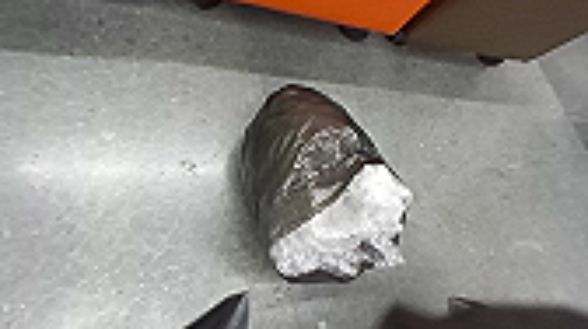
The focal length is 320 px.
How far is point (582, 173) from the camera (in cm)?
131.3
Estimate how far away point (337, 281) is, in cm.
62.8
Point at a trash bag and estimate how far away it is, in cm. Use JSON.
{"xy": [302, 166], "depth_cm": 50.2}
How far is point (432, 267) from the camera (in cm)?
85.5
